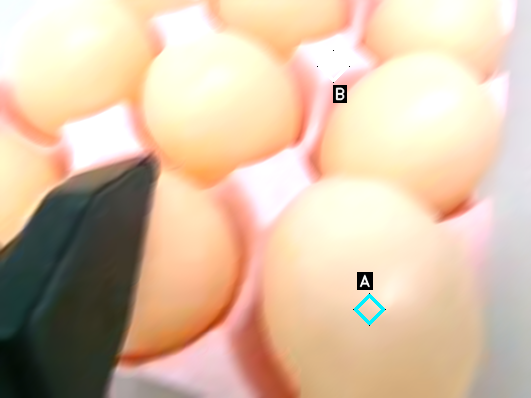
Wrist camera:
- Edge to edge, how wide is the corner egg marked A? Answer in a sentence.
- I'd estimate 41 mm.
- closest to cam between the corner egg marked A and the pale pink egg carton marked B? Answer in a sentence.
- It's the corner egg.
